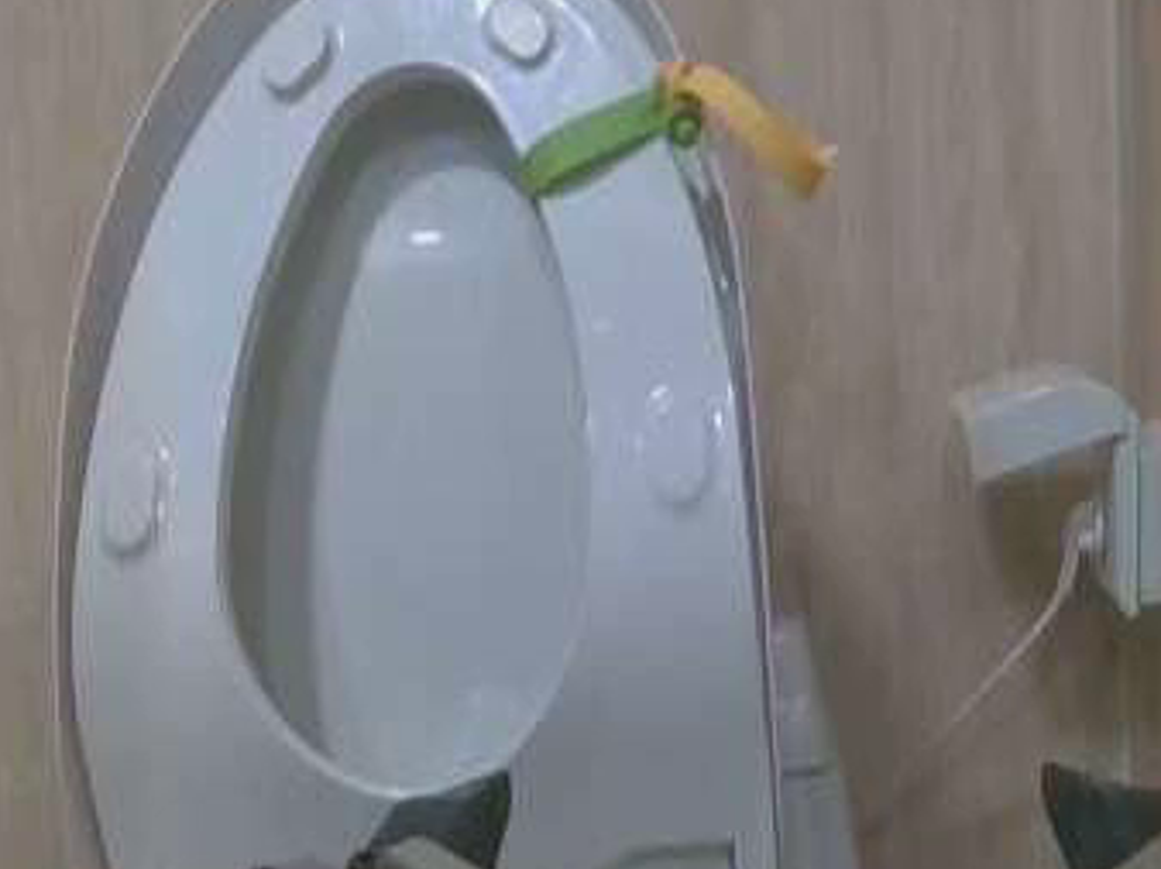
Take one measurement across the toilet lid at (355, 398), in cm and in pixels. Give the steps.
Actual span ≈ 36.9 cm
Opposite edges: (67, 415), (743, 377)
Span in the image = √((743 − 67)² + (415 − 377)²) = 677 px
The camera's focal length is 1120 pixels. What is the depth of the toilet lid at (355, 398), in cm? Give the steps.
Distance from the camera = focal length × actual span / span in the image = 1120 × 36.9 / 677 = 61.0 cm
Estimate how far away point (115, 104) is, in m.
0.911
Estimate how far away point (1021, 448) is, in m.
0.791
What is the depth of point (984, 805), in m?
0.914
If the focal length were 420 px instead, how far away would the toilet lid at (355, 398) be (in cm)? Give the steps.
Distance from the camera = focal length × actual span / span in the image = 420 × 36.9 / 677 = 22.9 cm
